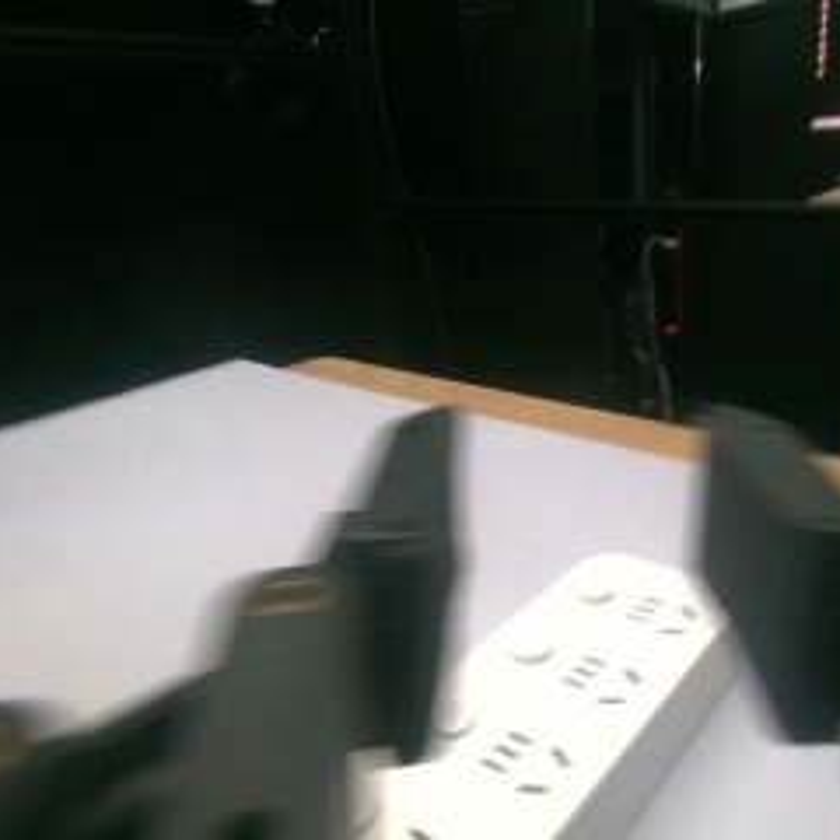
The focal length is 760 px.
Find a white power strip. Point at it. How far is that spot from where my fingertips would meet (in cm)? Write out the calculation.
Where the fingertips would meet: pixel (559, 464), depth ≈ 11.2 cm
White power strip: pixel (586, 691), depth ≈ 25.1 cm
Ahead = object depth − fingertip depth = 25.1 − 11.2 = 13.9 cm
Right of the fingertips ≈ 2.0 cm
Down from the fingertips ≈ 8.3 cm
Distance = √(ahead² + right² + down²) = √(13.9² + 2.0² + 8.3²) = 16.3 cm
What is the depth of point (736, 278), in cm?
224.2
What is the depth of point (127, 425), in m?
0.616
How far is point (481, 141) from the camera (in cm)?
166.8
